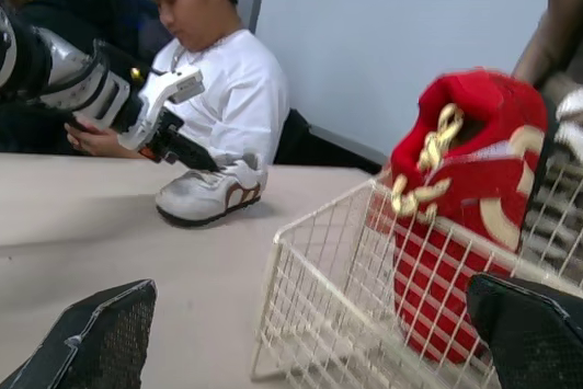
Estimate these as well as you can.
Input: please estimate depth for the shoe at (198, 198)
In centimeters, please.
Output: 47.4 cm
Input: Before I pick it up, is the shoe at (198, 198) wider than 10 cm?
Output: no
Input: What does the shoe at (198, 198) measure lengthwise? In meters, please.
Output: 0.141 m
